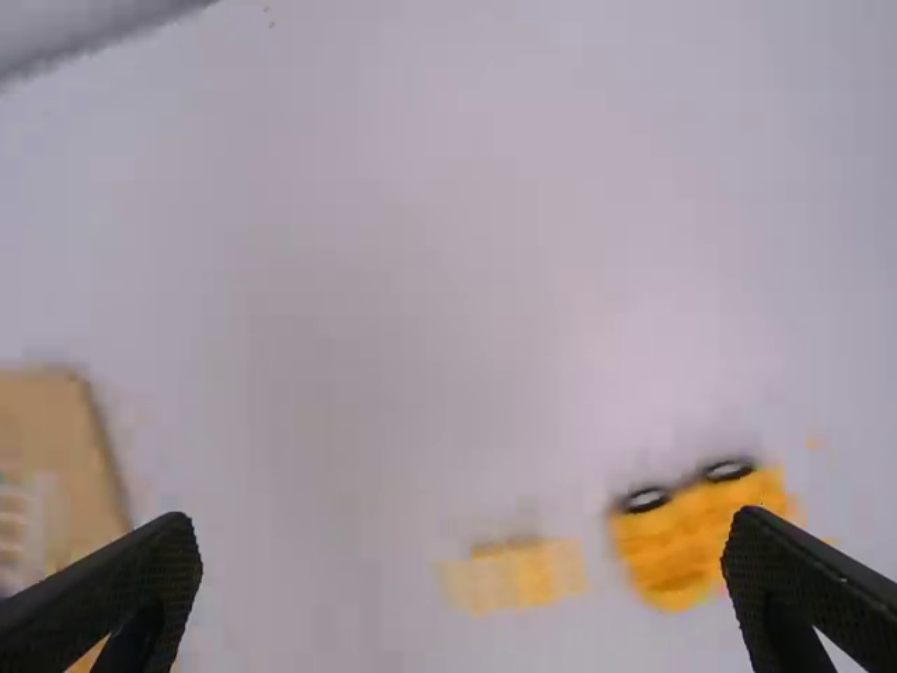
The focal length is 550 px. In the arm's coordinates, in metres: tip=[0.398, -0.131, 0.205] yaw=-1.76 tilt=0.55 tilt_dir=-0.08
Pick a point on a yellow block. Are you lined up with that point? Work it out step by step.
Yellow block: at (516, 578)
Where the gripper would land: (488, 433)
Gap right in the image ≈ 0.016 m
Gap up in the image ≈ -0.087 m
Image right, in the arm's axes = (cos(yaw), sin(yaw)) = (cos(-1.76), sin(-1.76)) = (-0.188, -0.982)
Image up, in the arm's axes = (-sin(yaw), cos(yaw)) = (0.982, -0.188)
Move = gap right * image right + gap up * image up = 0.016 * (-0.188, -0.982) + (-0.087) * (0.982, -0.188) = (-0.088, 0.001) m
Goal = tip + move = (0.398, -0.131) + (-0.088, 0.001) = (0.310, -0.130) m
Distance to move = sqrt((-0.088)^2 + 0.001^2) = 0.088 m
Lined up (within 0.02 m)? 0.088 >= 0.02, so no
